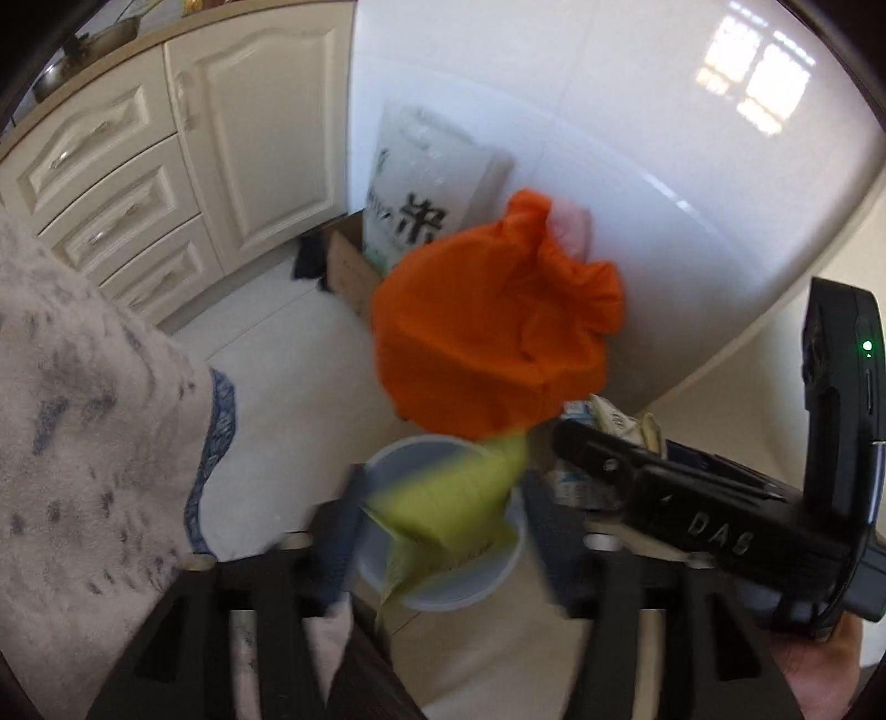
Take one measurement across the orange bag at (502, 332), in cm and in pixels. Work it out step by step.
Real size ≈ 30.2 cm
Opposite edges: (449, 237), (550, 417)
Apparent size = √((550 - 449)² + (417 - 237)²) = 206 px
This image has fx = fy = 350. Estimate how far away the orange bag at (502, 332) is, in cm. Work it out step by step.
Depth = focal length × real size / apparent size = 350 × 30.2 / 206 = 51.3 cm
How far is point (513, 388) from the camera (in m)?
0.481
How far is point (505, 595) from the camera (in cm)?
61.3
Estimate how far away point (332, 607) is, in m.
0.067
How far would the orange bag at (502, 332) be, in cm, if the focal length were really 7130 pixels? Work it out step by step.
Depth = focal length × real size / apparent size = 7130 × 30.2 / 206 = 1045.3 cm
